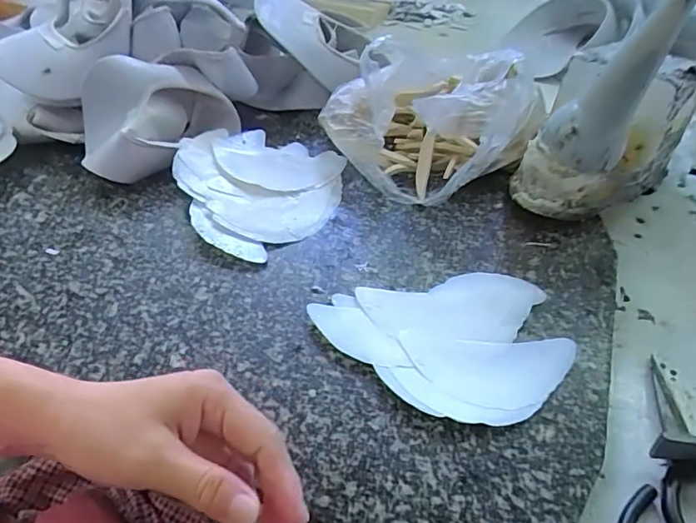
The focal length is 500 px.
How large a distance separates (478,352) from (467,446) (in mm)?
70

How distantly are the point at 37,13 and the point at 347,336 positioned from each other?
0.546 m

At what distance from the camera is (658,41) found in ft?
1.155

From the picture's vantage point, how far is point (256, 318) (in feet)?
1.229

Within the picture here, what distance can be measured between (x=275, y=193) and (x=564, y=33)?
515mm

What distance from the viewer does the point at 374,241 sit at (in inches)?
17.16

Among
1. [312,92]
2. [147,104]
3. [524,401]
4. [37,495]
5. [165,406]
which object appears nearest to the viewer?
[165,406]

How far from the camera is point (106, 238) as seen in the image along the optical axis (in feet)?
1.418

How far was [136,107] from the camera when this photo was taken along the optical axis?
0.491 meters

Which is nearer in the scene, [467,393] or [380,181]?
[467,393]

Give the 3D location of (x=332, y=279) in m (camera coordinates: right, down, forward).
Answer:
(-0.012, 0.014, 0.405)

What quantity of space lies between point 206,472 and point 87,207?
0.336 meters

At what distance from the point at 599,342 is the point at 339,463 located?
0.207m

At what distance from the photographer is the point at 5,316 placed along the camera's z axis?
372mm

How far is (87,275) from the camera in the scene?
40.3 centimetres

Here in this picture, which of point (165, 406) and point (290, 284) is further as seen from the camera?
point (290, 284)

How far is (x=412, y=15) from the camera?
31.44 inches

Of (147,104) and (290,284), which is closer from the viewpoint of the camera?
(290,284)

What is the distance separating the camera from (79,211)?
1.505ft

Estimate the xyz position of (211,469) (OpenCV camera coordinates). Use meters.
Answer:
(-0.059, 0.090, 0.219)

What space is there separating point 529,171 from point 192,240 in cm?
30.1

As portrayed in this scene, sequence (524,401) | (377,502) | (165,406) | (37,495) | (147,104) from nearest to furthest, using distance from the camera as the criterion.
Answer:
(165,406) → (377,502) → (524,401) → (37,495) → (147,104)

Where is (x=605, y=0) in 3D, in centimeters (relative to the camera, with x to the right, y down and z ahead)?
(34.0, -34.4, 66.6)
